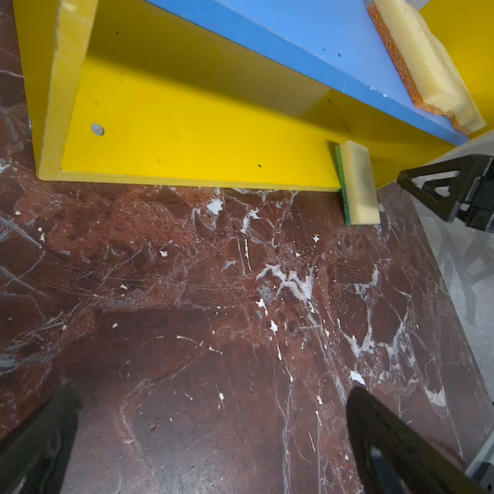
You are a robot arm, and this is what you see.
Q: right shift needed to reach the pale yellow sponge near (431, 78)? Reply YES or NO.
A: YES
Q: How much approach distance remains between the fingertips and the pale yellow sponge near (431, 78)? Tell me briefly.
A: Still 221 millimeters.
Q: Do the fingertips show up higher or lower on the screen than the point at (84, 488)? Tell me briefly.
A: In the photo, the fingertips appear higher than the point at (84, 488).
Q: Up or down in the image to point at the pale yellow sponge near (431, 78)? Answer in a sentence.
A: That's a move up.
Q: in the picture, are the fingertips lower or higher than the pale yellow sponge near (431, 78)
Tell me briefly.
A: The fingertips are lower in the picture.
